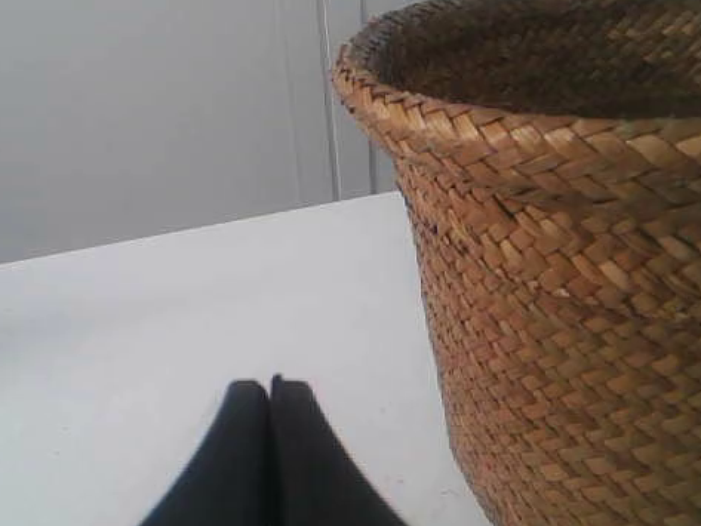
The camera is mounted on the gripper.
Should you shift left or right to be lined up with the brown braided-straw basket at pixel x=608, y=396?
right
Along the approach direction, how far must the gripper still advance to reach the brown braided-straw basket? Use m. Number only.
0.075
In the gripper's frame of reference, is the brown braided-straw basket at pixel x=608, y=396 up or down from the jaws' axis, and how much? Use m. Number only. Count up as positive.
-0.041
